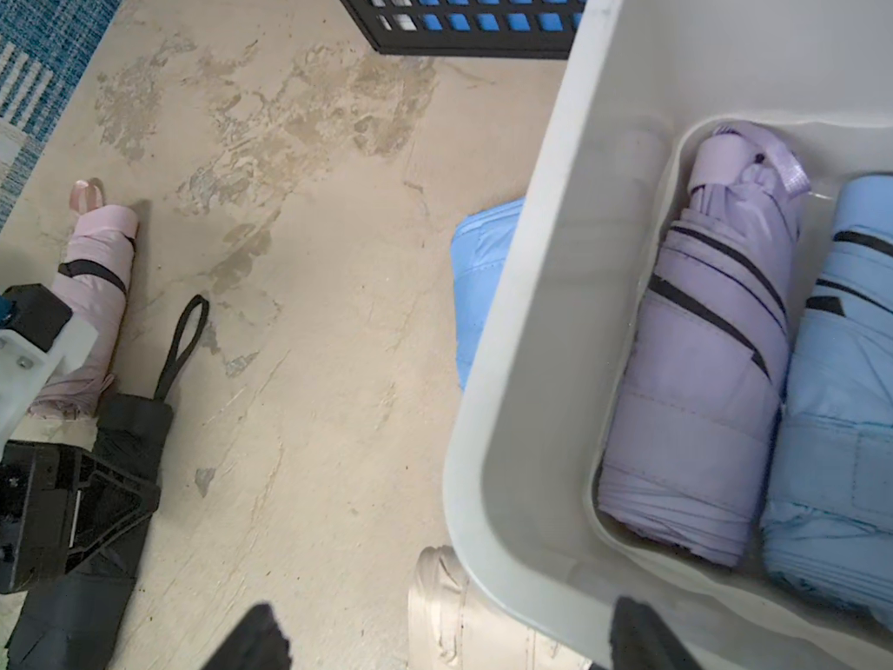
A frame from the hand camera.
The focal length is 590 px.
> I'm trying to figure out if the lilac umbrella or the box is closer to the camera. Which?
Comparing the lilac umbrella and the box, the smaller distance from the camera belongs to the box.
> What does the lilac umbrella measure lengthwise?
Taking its longest dimension, the lilac umbrella measures about 163 millimetres.
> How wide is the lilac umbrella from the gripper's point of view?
The lilac umbrella is approximately 59 millimetres in width.
